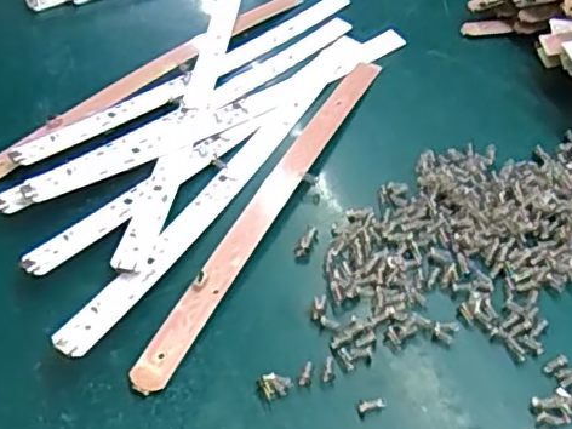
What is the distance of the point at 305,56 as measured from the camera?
52.2 cm

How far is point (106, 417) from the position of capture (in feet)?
1.07

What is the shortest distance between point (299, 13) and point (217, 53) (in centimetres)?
8.5

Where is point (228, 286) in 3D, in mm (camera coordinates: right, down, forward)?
(-30, 37, 368)

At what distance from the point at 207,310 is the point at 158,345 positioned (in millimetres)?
30

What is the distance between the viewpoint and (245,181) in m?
0.43

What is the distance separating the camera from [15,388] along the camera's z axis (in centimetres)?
33.7

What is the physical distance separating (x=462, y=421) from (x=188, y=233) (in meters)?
0.18

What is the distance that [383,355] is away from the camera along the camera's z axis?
340mm

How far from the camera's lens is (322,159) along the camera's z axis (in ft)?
1.45

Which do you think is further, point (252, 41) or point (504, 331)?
point (252, 41)

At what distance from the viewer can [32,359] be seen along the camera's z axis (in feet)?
1.14

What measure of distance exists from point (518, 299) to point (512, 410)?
6.2 cm

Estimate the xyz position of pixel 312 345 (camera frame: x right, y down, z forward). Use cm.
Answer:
(1.3, 6.4, 34.6)

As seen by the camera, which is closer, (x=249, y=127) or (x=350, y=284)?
(x=350, y=284)

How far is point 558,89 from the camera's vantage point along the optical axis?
18.63 inches

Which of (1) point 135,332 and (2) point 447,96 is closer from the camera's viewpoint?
(1) point 135,332

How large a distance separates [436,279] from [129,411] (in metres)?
0.17

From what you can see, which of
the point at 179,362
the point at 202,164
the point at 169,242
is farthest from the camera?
the point at 202,164

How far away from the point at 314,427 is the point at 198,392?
0.186ft

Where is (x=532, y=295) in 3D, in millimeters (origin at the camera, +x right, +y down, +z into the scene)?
(125, 41, 356)

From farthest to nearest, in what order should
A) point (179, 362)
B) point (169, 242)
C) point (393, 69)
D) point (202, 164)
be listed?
1. point (393, 69)
2. point (202, 164)
3. point (169, 242)
4. point (179, 362)

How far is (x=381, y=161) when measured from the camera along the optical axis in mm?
431
